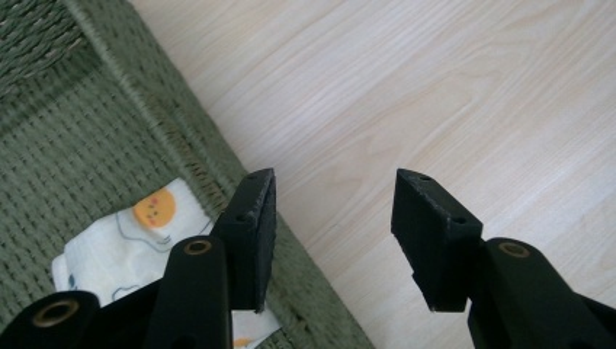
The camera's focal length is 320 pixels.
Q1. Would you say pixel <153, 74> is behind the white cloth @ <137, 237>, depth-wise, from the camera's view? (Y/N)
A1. N

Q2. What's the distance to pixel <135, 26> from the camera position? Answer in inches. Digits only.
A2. 9.6

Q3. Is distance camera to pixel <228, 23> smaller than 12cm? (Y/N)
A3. N

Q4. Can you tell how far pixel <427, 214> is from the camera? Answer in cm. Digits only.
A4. 8.1

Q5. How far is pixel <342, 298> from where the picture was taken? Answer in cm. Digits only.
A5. 25.0

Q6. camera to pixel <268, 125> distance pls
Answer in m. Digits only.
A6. 0.269

